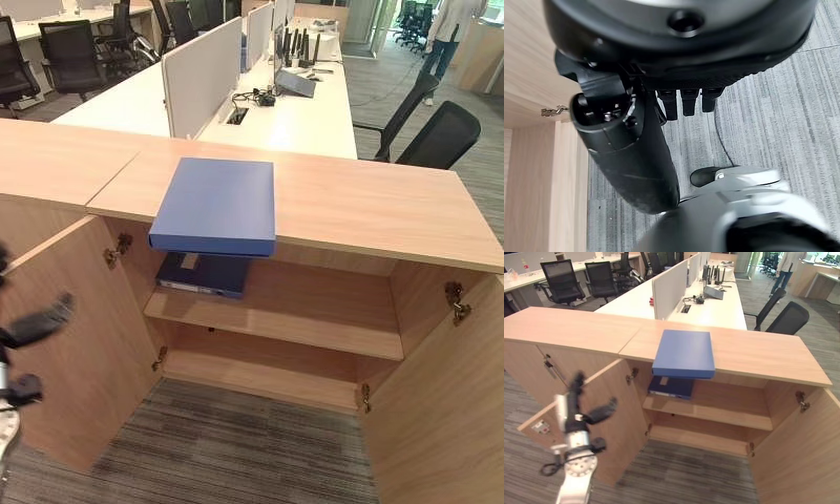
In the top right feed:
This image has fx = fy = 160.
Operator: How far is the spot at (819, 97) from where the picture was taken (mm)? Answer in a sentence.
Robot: The depth of the spot at (819, 97) is 532 mm.
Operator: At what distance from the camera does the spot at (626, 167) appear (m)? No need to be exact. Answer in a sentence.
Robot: From the viewpoint of this photo, the spot at (626, 167) is 0.07 m away.
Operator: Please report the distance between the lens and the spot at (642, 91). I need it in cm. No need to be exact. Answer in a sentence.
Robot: Relative to the camera, the spot at (642, 91) sits at a depth of 7 cm.
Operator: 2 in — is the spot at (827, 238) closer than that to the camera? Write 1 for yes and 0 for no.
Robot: 0
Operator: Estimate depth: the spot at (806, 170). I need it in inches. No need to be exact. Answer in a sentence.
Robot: The z-distance from the camera to the spot at (806, 170) is 20 in.
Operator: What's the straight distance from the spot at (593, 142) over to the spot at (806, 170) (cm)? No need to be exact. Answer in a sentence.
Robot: As the crow flies, the spot at (593, 142) to the spot at (806, 170) is 65 cm.
